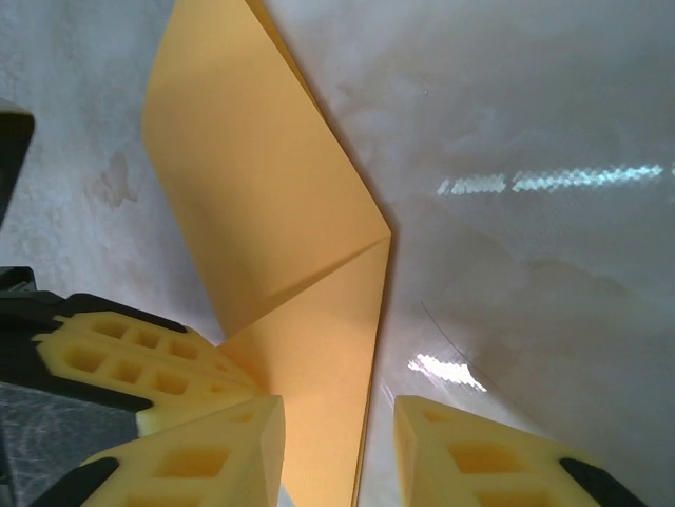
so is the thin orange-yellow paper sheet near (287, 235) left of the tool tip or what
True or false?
true
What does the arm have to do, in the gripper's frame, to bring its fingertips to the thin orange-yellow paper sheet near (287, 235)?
left: 1.7 centimetres, up: 2.1 centimetres, forward: 5.4 centimetres
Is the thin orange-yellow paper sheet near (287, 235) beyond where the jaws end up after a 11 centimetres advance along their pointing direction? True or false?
false
